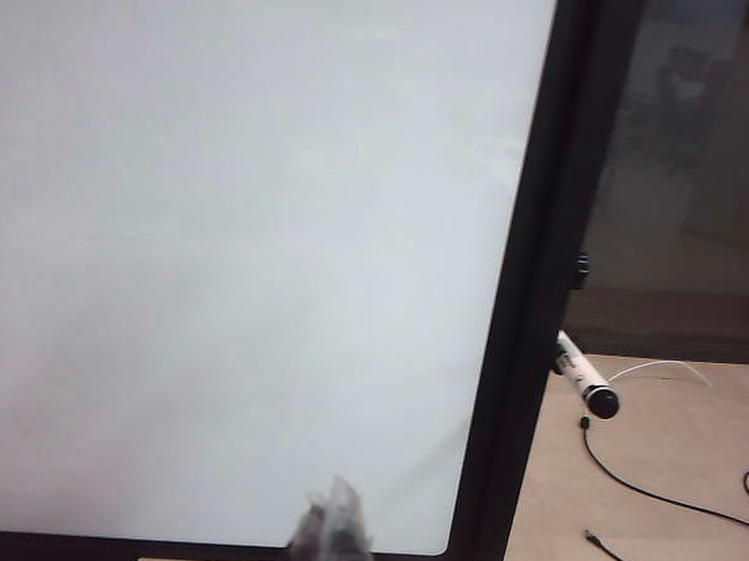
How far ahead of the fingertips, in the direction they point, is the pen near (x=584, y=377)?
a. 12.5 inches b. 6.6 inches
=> b.
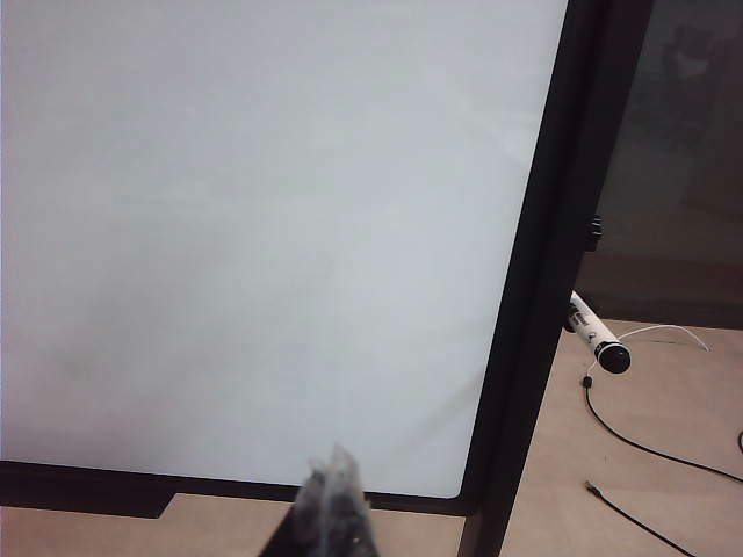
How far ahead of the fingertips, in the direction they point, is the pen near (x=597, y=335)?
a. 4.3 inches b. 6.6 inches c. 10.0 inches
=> b.
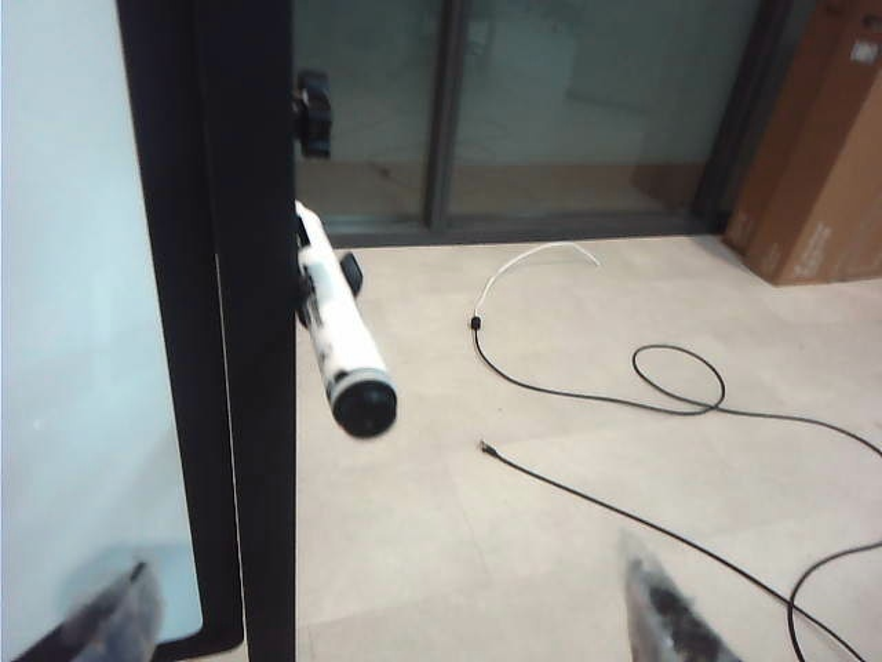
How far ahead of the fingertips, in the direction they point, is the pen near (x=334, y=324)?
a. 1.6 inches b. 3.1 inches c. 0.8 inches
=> b.
